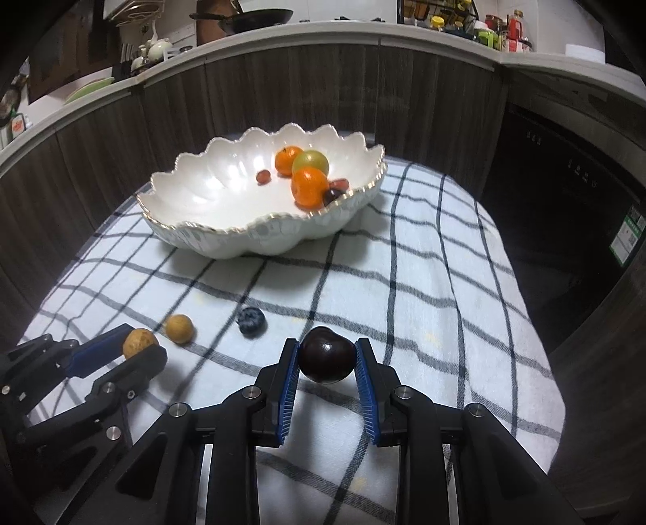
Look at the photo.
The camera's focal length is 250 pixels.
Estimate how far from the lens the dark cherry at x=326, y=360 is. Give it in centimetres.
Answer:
10.4 cm or so.
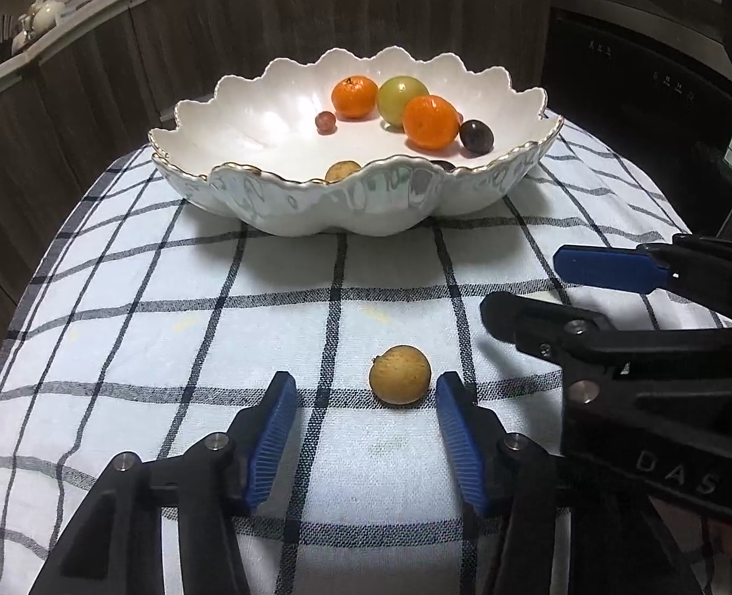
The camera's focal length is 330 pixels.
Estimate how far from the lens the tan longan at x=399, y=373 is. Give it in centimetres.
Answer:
11.5 cm or so.
